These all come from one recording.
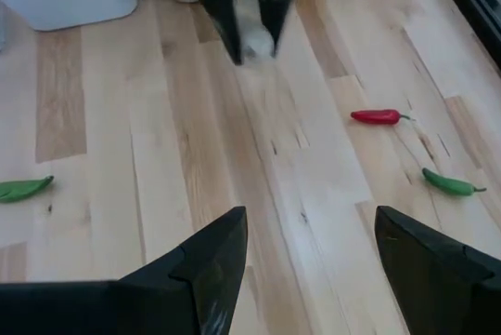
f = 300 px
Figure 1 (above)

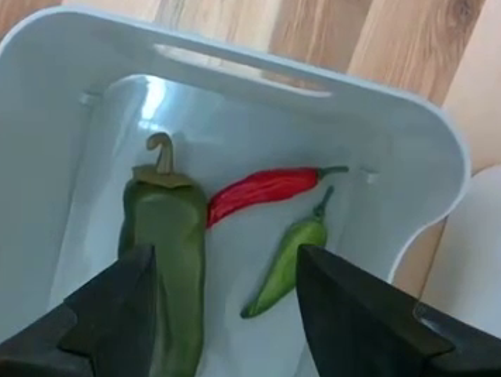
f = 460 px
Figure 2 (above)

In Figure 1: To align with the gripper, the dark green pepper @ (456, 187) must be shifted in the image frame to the left.
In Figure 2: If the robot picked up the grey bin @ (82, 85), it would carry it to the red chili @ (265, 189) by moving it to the right in the frame.
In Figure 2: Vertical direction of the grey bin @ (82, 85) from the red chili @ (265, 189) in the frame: up
